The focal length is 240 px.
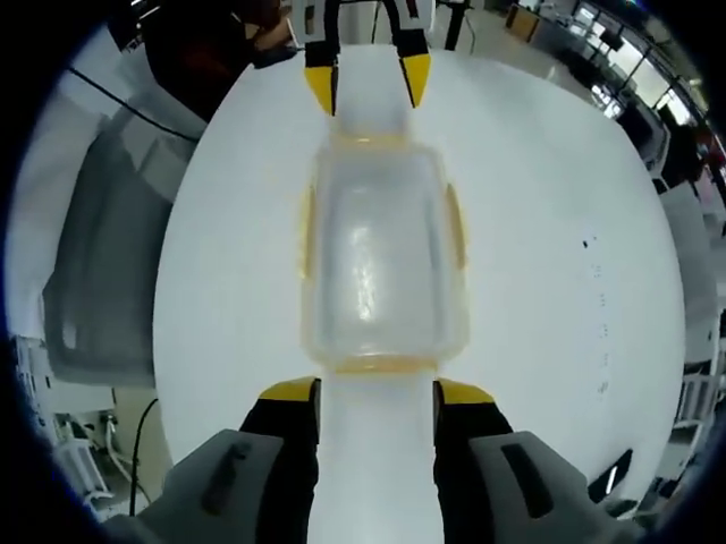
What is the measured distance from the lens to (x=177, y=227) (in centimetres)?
23.9

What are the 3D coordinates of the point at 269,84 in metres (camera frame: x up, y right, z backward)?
(0.356, -0.192, -0.309)

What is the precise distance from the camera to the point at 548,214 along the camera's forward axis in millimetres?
244

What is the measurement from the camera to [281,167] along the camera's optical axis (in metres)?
0.26

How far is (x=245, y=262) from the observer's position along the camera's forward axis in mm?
227

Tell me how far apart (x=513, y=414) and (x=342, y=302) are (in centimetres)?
21.6

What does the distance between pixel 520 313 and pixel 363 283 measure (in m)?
0.17

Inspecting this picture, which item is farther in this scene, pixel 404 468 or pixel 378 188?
pixel 378 188

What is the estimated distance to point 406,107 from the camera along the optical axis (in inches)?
11.11

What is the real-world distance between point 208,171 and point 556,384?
0.53 m

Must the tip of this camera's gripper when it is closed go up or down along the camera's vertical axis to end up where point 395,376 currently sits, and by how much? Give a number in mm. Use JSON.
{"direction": "down", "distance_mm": 36}

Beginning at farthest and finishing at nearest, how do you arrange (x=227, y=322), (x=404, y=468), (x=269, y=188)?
(x=269, y=188), (x=227, y=322), (x=404, y=468)

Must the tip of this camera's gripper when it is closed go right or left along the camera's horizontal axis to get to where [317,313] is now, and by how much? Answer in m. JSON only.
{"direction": "left", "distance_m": 0.063}

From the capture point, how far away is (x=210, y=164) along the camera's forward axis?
0.26 m

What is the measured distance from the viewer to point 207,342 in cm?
20.6

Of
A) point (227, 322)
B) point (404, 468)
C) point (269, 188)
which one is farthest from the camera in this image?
point (269, 188)

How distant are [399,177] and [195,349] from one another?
30.0 centimetres

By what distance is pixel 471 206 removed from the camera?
9.55 inches

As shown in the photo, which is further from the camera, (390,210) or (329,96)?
(390,210)

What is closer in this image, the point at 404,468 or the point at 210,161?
the point at 404,468

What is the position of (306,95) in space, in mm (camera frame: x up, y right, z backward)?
(286, -104, -292)

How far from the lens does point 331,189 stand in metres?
0.25

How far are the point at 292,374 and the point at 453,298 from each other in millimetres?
168

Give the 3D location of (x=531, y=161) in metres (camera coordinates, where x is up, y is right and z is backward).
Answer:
(0.166, 0.231, -0.265)

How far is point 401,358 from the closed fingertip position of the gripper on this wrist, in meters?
0.08

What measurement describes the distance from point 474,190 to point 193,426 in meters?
0.43

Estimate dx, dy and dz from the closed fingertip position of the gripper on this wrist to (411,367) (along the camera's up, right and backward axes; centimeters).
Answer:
(-2.8, 2.4, -7.7)
